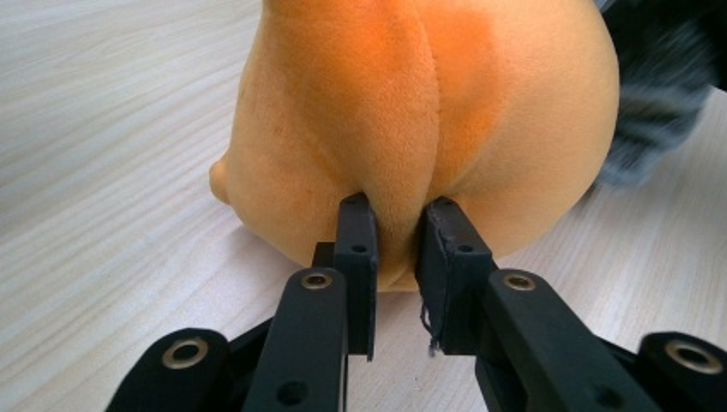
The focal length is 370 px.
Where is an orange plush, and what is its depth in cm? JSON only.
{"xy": [417, 100], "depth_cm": 8.2}
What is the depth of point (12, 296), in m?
0.140
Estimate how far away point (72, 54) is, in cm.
23.2
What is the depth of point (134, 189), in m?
0.175
